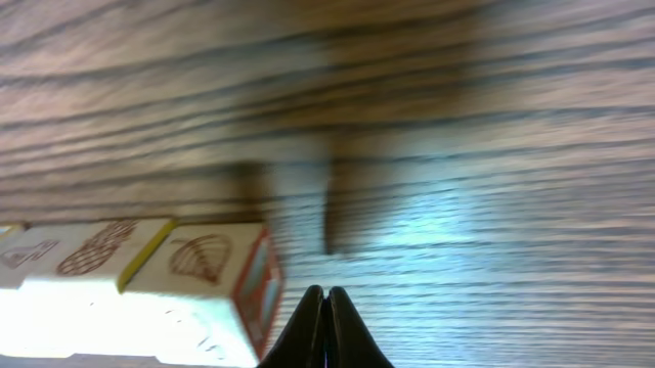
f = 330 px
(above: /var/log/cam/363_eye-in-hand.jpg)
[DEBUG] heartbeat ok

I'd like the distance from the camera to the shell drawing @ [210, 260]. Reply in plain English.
Somewhere near 90 millimeters.
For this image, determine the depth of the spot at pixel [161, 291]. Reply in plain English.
Around 81 millimeters.
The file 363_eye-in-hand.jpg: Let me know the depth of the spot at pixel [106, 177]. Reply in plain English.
I'd estimate 102 millimeters.
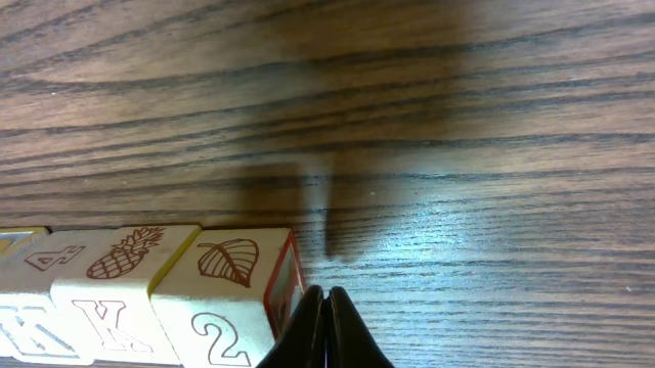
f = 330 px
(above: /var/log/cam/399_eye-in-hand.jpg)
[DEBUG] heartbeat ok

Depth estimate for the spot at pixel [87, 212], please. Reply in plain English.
Estimated at 112 millimeters.
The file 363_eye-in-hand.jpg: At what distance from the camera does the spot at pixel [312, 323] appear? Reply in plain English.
Maybe 70 millimeters.
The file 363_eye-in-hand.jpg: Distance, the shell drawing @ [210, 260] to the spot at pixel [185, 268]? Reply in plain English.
Just about 6 millimeters.
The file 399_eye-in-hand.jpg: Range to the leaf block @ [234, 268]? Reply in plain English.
Looks like 88 millimeters.
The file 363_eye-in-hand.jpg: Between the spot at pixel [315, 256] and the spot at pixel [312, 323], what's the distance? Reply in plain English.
~37 millimeters
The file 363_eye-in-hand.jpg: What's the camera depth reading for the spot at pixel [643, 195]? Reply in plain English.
About 81 millimeters.
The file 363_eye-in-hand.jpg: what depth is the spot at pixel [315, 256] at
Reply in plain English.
It's 106 millimeters away.
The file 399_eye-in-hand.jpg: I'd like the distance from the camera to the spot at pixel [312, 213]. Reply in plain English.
Somewhere near 98 millimeters.
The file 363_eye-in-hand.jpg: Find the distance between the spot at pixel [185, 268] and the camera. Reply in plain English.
Roughly 88 millimeters from the viewpoint.
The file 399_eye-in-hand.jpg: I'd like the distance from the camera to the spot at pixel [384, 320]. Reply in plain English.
Roughly 114 millimeters.
